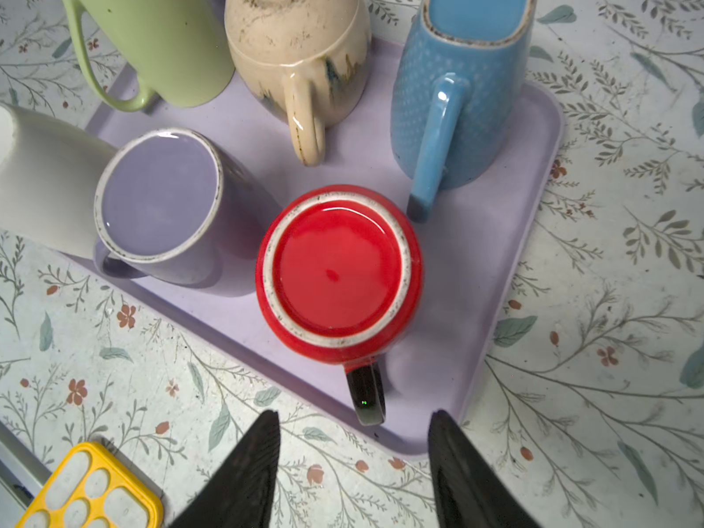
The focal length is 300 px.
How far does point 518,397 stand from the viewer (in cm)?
19.4

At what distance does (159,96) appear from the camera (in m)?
0.283

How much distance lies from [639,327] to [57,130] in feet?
1.257

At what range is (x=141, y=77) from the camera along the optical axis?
0.247m

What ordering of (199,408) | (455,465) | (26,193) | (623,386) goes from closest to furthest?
(455,465), (26,193), (623,386), (199,408)

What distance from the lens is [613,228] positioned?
8.13 inches

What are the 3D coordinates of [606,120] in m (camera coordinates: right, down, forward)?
(0.195, -0.103, 0.222)

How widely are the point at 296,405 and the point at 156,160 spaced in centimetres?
17.0

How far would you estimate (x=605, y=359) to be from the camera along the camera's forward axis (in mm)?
192

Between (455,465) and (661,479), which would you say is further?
(661,479)

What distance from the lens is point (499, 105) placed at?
0.515ft

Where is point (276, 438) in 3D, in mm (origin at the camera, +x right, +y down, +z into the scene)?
(-22, 49, 90)

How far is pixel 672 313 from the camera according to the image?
7.56 inches

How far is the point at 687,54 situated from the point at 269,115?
337 mm

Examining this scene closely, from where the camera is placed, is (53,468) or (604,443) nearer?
(604,443)

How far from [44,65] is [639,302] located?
22.77 inches

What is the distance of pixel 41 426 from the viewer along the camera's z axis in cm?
23.5

